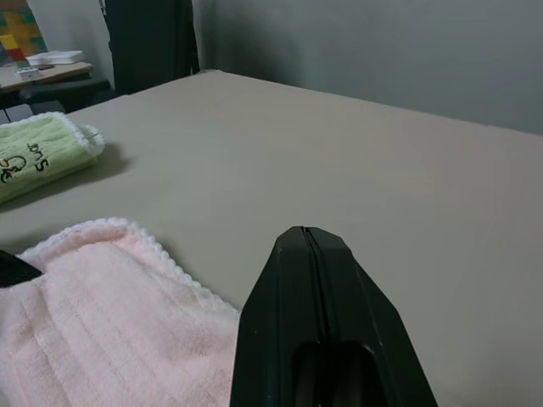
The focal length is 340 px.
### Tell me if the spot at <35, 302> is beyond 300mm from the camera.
No

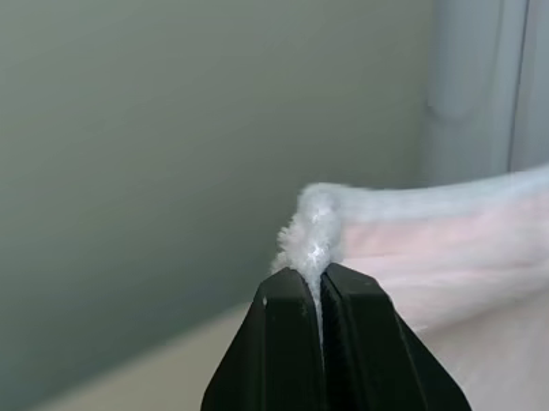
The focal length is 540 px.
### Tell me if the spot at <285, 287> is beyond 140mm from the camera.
No

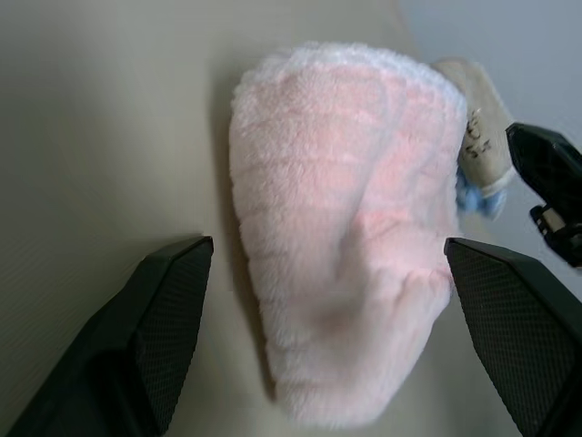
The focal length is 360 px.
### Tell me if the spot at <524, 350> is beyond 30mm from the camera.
Yes

